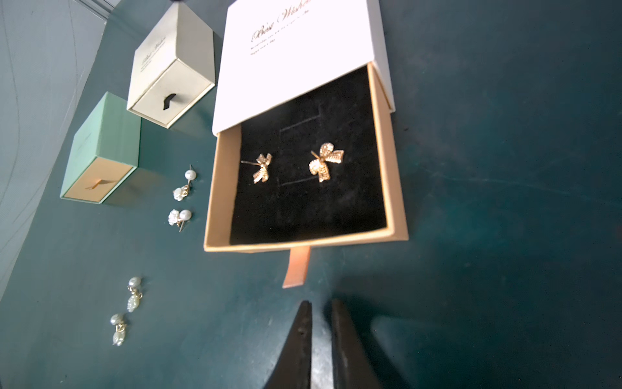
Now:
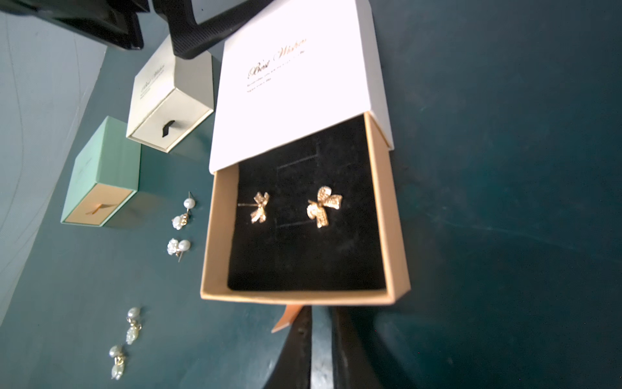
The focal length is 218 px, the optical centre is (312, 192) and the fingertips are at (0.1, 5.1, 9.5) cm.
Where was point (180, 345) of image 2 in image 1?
[181, 310]
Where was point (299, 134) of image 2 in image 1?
[303, 90]
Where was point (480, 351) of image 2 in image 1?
[473, 292]
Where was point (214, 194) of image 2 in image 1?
[217, 155]
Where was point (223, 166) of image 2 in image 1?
[226, 127]
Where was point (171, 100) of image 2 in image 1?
[172, 71]
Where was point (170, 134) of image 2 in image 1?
[170, 108]
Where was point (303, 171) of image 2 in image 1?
[305, 131]
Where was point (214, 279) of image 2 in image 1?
[217, 236]
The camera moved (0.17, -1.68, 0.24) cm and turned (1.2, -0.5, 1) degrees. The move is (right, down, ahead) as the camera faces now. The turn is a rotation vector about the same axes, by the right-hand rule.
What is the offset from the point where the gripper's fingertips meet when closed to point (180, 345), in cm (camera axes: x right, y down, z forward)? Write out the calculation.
Match in image 1: (181, 310)
Lens distortion: small
Corrected for the turn = (181, 310) rotated by (-1.2, 0.5, -1) degrees = (184, 318)
Shift in y = 318 − 345 = -27 px
Pixels from centre = 318 − 192 = 126 px
Depth = (focal length × move down − pixels from centre × move ahead) ÷ shift = (218 × (-1.68) − 126 × 0.24) ÷ (-27) = (-366.24 − 30.24) ÷ (-27) = -396.48 ÷ (-27) = 14.7 cm
Right of the camera ≈ -9.0 cm
Down from the camera ≈ 9.6 cm
From the fingertips = (right, down, depth) − fingertips = (-9.0, 9.6, 14.7) − (0.1, 5.1, 9.5) = (-9.1, 4.5, 5.2) cm
Would closing now pinch that exact spot? no
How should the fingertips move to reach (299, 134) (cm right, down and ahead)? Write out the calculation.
Match in image 1: (303, 90)
Lens distortion: small
Corrected for the turn = (303, 90) rotated by (-1.2, 0.5, -1) degrees = (303, 96)
Shift in y = 96 − 134 = -38 px
Pixels from centre = 96 − 192 = -96 px
Depth = (focal length × move down − pixels from centre × move ahead) ÷ shift = (218 × (-1.68) − (-96) × 0.24) ÷ (-38) = (-366.24 − (-23.04)) ÷ (-38) = -343.2 ÷ (-38) = 9.0 cm
Right of the camera ≈ -0.6 cm
Down from the camera ≈ -2.2 cm
From the fingertips = (right, down, depth) − fingertips = (-0.6, -2.2, 9.0) − (0.1, 5.1, 9.5) = (-0.7, -7.3, -0.5) cm
Would closing now pinch that exact spot? no
